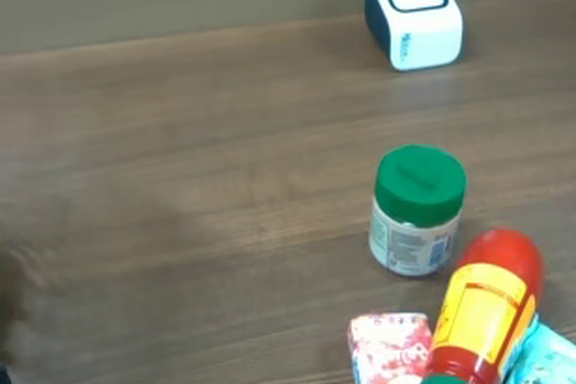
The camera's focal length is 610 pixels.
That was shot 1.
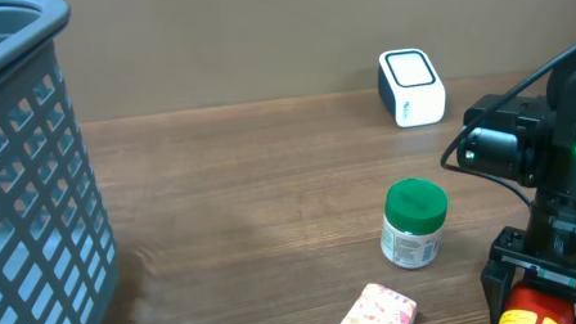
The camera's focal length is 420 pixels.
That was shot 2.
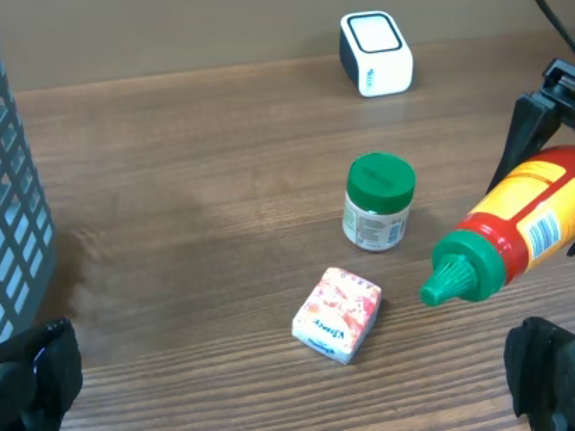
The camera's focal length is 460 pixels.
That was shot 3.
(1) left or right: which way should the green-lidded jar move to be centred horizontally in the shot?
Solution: left
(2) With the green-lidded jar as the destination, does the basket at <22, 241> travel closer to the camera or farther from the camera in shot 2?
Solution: farther
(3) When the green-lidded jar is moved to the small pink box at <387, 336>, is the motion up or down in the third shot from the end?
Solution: down
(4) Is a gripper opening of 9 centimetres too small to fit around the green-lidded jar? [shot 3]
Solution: Nope.
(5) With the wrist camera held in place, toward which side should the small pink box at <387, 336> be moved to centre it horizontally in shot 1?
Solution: left
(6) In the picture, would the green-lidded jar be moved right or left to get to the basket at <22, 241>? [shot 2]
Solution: left
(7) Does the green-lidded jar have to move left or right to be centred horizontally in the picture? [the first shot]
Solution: left
